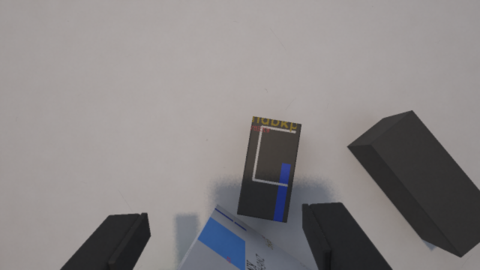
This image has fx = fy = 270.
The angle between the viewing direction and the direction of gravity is 4 deg.
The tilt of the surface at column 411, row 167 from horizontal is 0 deg.
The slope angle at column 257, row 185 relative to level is 0 deg.
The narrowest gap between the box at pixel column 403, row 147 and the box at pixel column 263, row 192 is 39 mm.
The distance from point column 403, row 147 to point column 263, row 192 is 85 mm.
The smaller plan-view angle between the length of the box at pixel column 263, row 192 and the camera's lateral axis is 81 deg.
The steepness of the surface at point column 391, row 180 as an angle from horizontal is 90 deg.
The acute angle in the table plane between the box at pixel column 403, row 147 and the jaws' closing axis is 56 deg.
